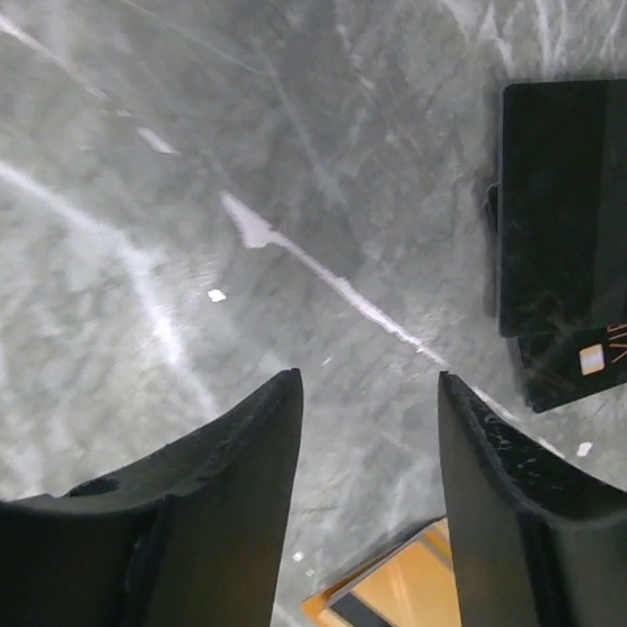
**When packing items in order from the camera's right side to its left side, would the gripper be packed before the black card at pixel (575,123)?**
no

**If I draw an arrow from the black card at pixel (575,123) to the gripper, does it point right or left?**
left

